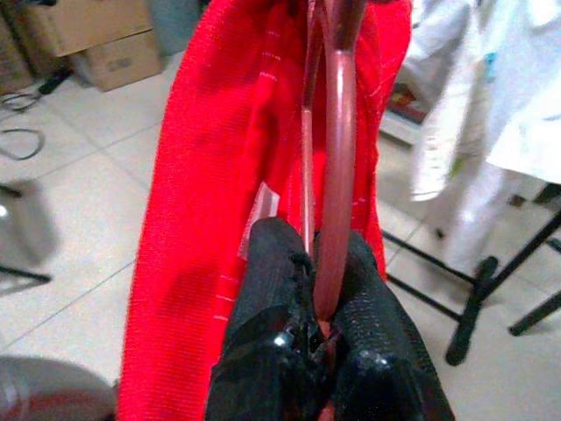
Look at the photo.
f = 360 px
[request] Given the surface at 286,160 and the surface at 418,147, return the one closer to the camera.
[reply] Going with the surface at 286,160.
[request] How far from the camera would you say the surface at 263,292 is?
[reply] Looks like 6.3 cm.
[request] Work out how far the surface at 269,162 is from the camera's viewpoint.
[reply] I'd estimate 13.2 cm.
[request] For the log: distance between the surface at 263,292 and the surface at 418,147?
[reply] The distance is about 62.2 cm.
[request] i need the depth for the surface at 230,153
[reply] 12.6 cm, roughly.
